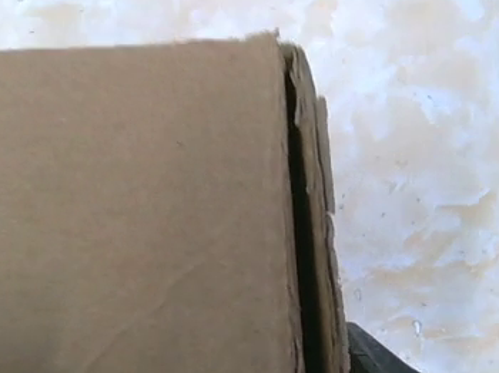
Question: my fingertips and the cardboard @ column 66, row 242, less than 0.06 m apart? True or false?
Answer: False

